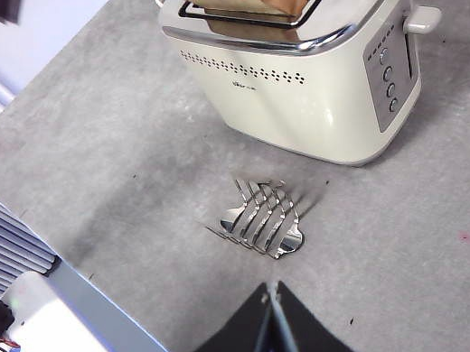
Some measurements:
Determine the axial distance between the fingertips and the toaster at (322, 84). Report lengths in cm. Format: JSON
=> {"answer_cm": 26.5}
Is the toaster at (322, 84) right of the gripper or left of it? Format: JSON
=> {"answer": "right"}
